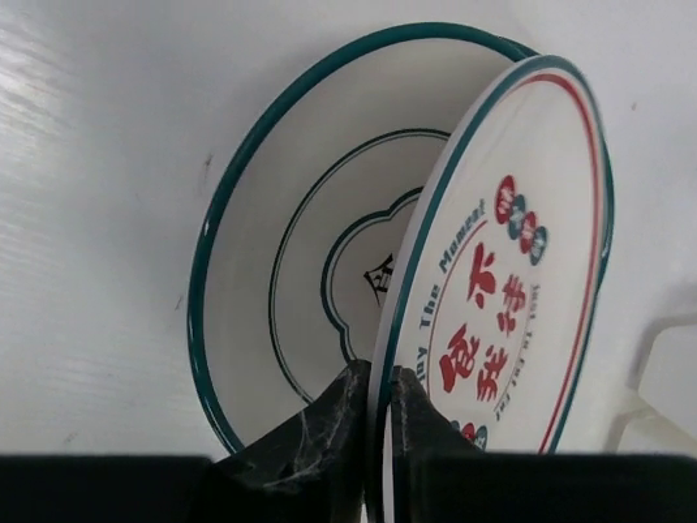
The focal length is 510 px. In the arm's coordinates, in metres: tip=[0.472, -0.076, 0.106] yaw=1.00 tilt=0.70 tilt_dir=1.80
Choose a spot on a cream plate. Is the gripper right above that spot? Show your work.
Cream plate: at (317, 192)
Spot straight below the gripper: (291, 293)
Gap right in the picture ≈ 0.013 m
Gap up in the picture ≈ 0.041 m
Picture right, in the arm's axes = (cos(yaw), sin(yaw)) = (cos(1.00), sin(1.00)) = (0.540, 0.841)
Picture up, in the arm's axes = (-sin(yaw), cos(yaw)) = (-0.841, 0.540)
Move = gap right × picture right + gap up × picture up = 0.013 × (0.540, 0.841) + 0.041 × (-0.841, 0.540) = (-0.027, 0.033) m
New position = tip + move = (0.472, -0.076) + (-0.027, 0.033) = (0.445, -0.043) m
Distance to move = √((-0.027)² + 0.033²) = 0.043 m
Lined up (within 0.02 m)? 0.043 ≥ 0.02, so no
